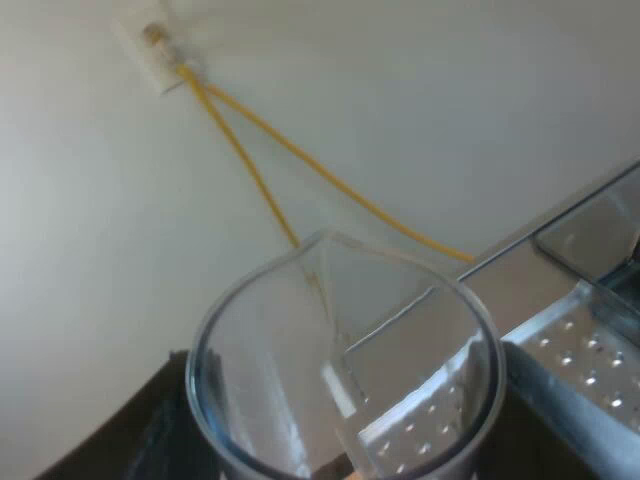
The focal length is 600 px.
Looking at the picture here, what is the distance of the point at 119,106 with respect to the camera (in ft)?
2.972

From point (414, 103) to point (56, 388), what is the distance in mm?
785

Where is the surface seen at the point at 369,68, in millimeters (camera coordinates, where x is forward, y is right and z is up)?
(998, 68, 306)

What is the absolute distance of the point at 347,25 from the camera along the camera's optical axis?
37.68 inches

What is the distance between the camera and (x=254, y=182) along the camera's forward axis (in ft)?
3.346

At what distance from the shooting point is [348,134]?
1030 mm

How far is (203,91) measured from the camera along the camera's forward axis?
92.9 cm

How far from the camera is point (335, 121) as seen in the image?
40.05 inches

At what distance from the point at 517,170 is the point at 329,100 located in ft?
1.287

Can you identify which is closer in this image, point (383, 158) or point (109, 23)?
point (109, 23)

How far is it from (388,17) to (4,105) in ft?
1.916

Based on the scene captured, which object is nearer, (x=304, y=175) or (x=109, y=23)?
(x=109, y=23)

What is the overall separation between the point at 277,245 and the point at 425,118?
0.340m

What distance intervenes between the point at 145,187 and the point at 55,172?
0.130 metres

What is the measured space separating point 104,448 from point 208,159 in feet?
3.059

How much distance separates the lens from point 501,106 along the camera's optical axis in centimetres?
107.5

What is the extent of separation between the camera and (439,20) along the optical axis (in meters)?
0.993

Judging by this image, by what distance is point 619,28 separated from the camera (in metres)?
1.084

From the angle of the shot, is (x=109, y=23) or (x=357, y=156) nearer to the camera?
(x=109, y=23)

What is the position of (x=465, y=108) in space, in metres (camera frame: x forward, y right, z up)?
(1.061, 0.240, 0.256)

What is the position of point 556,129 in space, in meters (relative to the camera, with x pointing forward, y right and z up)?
(1.133, 0.424, 0.233)
